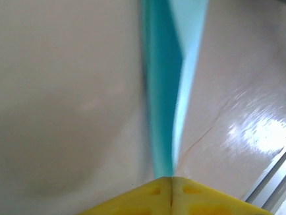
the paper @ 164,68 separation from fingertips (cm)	5.1
